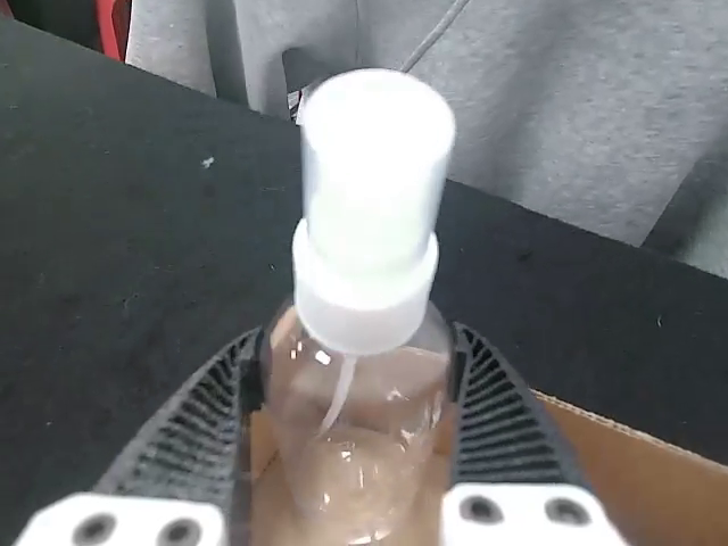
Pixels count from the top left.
Operator: Guess how far the spot at pixel [196, 102] is from the lens. Report lengths in cm. No need to be exact. Just the number.
Robot: 37
Operator: checking depth order, the spot at pixel [645, 185] or the spot at pixel [458, 253] nearer the camera?
Robot: spot at pixel [458, 253]
Operator: From this vantage point, how far off is the spot at pixel [217, 395]? Report lengths in cm. No need to be exact. Just the number.
Robot: 10
Operator: Along the viewing direction, how far away is the spot at pixel [262, 182]? Report lengths in cm. No need to be exact. Just the number.
Robot: 31
